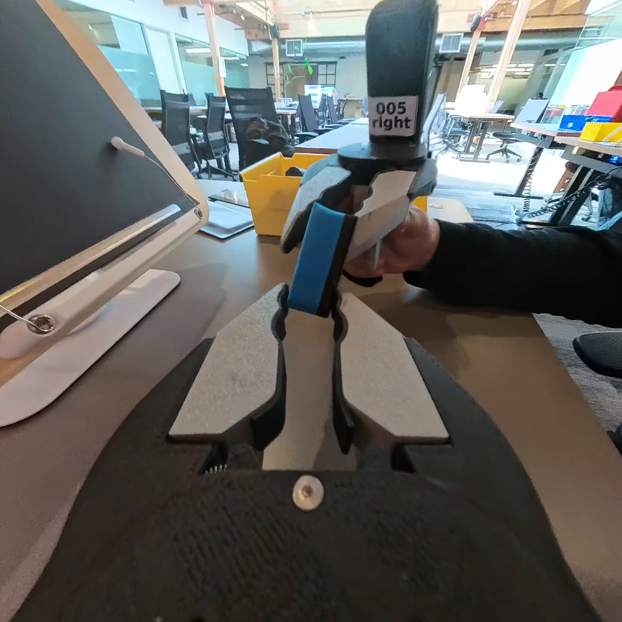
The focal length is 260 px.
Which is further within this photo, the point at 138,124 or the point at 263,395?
the point at 138,124

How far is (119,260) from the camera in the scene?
0.210 metres

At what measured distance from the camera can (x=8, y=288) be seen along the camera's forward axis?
0.491 ft

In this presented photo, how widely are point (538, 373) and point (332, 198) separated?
24.2 centimetres

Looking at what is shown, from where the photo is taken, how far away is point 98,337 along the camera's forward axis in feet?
0.860

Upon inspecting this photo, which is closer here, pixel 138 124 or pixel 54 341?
pixel 54 341

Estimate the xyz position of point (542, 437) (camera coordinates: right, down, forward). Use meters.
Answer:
(0.171, 0.093, 0.192)

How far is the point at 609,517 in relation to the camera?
0.155 meters

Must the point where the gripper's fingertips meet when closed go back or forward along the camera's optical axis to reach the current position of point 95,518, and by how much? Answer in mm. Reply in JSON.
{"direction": "back", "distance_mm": 103}

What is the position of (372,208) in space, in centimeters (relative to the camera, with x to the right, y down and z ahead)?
(3.6, -5.9, 15.1)

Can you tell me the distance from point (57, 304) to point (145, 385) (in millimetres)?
98

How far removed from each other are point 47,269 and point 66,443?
12.1 cm

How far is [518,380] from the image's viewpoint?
23.2 centimetres

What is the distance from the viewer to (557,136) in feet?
6.928

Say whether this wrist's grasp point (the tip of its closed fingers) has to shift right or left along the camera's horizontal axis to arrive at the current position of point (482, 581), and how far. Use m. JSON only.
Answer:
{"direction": "right", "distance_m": 0.026}

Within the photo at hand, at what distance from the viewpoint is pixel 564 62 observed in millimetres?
4799

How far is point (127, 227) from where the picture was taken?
22.8 centimetres

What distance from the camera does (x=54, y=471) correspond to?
170 millimetres

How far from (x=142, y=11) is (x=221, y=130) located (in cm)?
396.9

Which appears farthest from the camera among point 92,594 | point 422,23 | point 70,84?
point 70,84

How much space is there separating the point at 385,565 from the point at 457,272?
1.025ft

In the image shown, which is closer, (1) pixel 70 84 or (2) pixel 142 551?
(2) pixel 142 551

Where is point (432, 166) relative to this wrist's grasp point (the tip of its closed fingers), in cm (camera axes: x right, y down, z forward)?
(8.9, -9.1, 3.7)

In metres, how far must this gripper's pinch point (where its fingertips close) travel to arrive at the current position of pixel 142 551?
0.126

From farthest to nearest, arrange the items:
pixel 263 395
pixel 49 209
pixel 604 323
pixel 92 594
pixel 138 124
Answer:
pixel 604 323 → pixel 138 124 → pixel 49 209 → pixel 263 395 → pixel 92 594

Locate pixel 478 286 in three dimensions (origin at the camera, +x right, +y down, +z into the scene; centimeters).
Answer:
(19.2, -2.8, 30.0)

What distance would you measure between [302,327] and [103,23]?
24.637 feet
